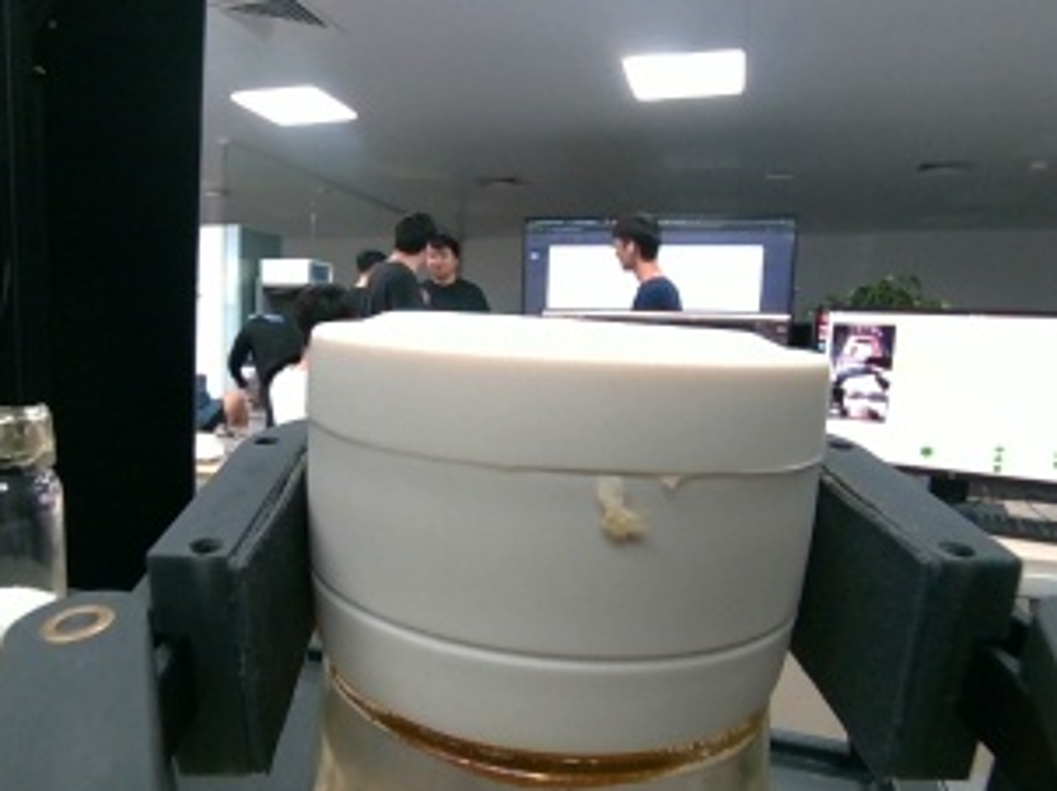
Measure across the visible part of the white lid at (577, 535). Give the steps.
Actual size ~ 5.0 cm
Edges: (312, 521), (804, 548)
Size in the image = sqrt((804 - 312)**2 + (548 - 521)**2) = 493 px
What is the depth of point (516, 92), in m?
3.767
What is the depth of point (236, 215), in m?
4.876
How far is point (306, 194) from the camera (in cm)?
522.3
